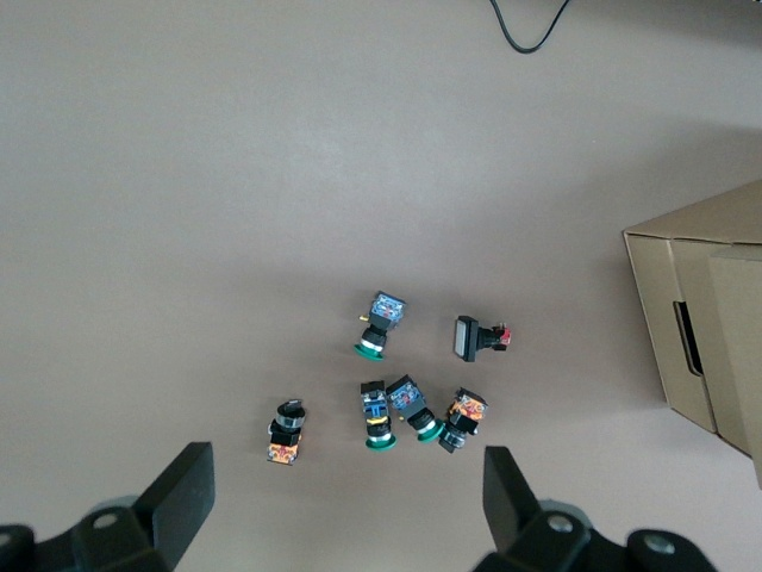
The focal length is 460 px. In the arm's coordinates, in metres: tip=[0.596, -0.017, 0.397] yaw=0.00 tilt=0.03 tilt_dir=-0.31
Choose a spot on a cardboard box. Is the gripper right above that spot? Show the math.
Cardboard box: at (697, 255)
Spot straight below the gripper: (361, 295)
Offset right in the image ≈ 0.323 m
Offset up in the image ≈ 0.051 m
Image right, in the arm's axes = (cos(yaw), sin(yaw)) = (cos(0.00), sin(0.00)) = (1.000, 0.000)
Image up, in the arm's axes = (-sin(yaw), cos(yaw)) = (0.000, 1.000)
Move = offset right · image right + offset up · image up = 0.323 · (1.000, 0.000) + 0.051 · (0.000, 1.000) = (0.323, 0.051) m
Target = tip + move = (0.596, -0.017) + (0.323, 0.051) = (0.919, 0.034) m
Distance to move = √(0.323² + 0.051²) = 0.327 m
Lined up (within 0.02 m)? 0.327 ≥ 0.02, so no
